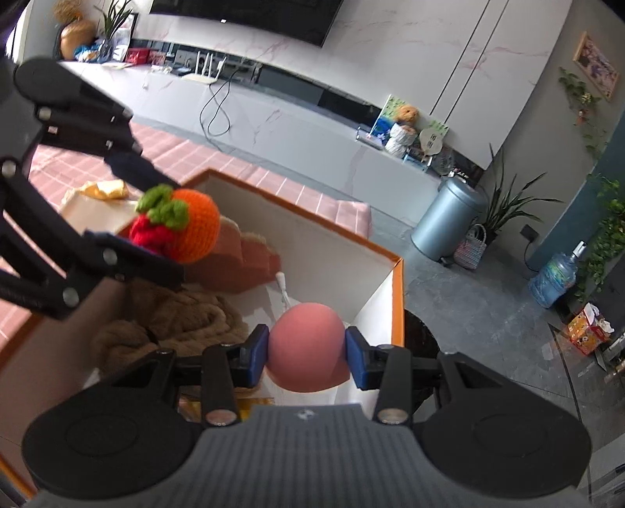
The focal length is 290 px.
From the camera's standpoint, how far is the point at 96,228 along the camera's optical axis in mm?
300

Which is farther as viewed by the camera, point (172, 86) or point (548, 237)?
point (548, 237)

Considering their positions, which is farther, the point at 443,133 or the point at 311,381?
the point at 443,133

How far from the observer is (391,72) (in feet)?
4.352

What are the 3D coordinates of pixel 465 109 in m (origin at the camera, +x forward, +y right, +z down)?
(1.344, 0.907, -0.889)

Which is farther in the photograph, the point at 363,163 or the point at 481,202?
the point at 363,163

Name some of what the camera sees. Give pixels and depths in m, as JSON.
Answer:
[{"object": "tan knitted cloth", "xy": [184, 324], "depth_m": 0.211}, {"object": "pink soft ball", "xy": [307, 346], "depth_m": 0.120}]

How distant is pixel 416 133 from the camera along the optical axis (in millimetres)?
1398

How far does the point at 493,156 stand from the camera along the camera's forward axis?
144.9 centimetres

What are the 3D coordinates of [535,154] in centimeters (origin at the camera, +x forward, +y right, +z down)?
(136.2, 146.3, -70.0)

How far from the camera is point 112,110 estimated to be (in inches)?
5.23

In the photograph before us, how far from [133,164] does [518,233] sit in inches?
89.30

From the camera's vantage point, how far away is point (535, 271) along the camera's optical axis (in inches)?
71.66

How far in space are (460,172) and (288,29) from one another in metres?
1.296

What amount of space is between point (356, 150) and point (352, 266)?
127.9 cm

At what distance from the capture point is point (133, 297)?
20.5 centimetres

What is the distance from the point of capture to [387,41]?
1.214 meters

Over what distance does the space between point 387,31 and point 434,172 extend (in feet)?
2.837
